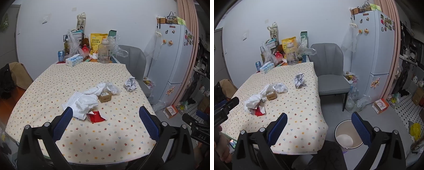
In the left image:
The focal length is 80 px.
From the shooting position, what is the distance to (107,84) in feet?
1.244

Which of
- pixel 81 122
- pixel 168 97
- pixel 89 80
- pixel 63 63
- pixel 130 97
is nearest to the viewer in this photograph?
pixel 81 122

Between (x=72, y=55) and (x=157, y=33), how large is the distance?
1.271m

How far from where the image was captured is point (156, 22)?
2.814 ft

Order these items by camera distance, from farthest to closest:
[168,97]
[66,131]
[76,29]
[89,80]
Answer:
[168,97]
[76,29]
[89,80]
[66,131]

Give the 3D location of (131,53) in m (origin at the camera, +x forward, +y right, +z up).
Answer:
(1.085, 0.377, 0.451)

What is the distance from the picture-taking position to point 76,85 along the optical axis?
0.412 m

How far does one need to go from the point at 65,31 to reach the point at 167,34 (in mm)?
1460

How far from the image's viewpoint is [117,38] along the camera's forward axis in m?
0.978

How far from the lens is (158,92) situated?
3.681 ft

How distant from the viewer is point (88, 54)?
0.864 meters

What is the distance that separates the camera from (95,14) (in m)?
0.801

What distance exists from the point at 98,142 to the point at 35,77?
1.660m

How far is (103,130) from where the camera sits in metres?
0.228

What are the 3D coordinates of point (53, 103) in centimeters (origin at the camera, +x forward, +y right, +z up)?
(29.3, -21.6, -7.7)

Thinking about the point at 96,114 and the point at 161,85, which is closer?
the point at 96,114

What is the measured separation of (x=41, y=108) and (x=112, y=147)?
0.302 meters

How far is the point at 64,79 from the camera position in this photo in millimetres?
452

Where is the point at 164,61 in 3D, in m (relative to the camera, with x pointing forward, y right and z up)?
(0.948, 0.879, 0.342)

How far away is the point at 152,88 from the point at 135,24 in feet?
3.562

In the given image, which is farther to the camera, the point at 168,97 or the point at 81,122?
the point at 168,97

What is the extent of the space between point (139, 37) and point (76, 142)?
1.378m

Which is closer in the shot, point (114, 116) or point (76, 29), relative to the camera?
point (114, 116)
